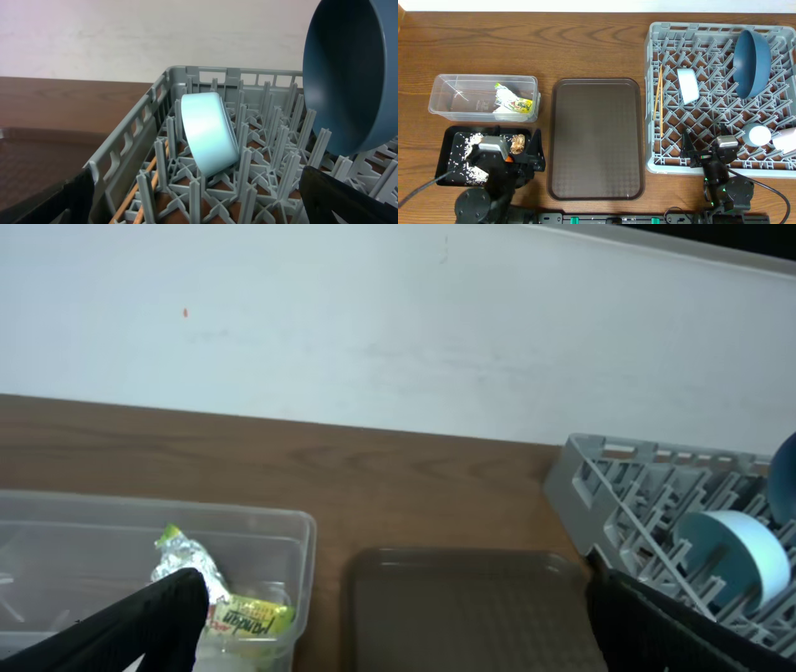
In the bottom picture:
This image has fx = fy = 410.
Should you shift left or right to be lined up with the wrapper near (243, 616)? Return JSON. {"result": "left"}
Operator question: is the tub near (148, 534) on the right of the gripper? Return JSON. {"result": false}
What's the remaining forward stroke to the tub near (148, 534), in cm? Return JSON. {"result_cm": 23.2}
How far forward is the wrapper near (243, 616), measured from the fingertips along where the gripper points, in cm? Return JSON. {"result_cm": 18.5}
